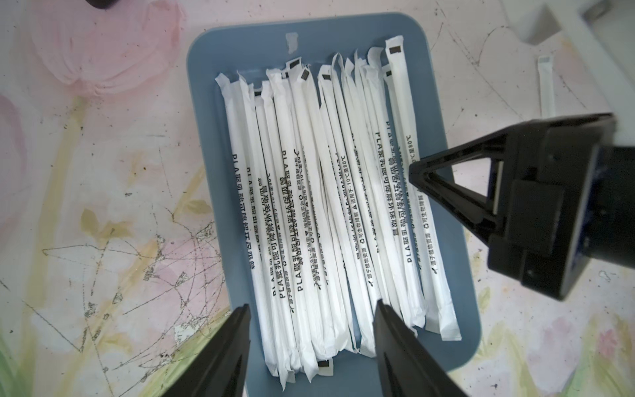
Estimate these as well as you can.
the shallow blue-grey plastic storage box at (250,48) approach depth from fingertips (cm): 14.3
the shallow blue-grey plastic storage box at (250,48) L/R of the gripper: left
vertical error from the gripper axis to the shallow blue-grey plastic storage box at (250,48), wrist view (cm; count up as positive): +10.5
